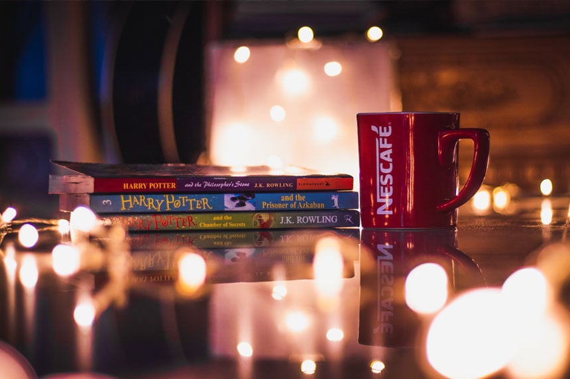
> How wide does the hand have to open to take the red mug located at 415,169 (centimetres)? No need to be exact. Just the number.
11
> What would a ruler say the green book spine located at 235,219 is, lengthwise (centimetres)? No need to be exact. Just the number.
19
> What's the physical length of the harry potter book located at 189,179 (centimetres)? No need to be exact. Just the number.
22
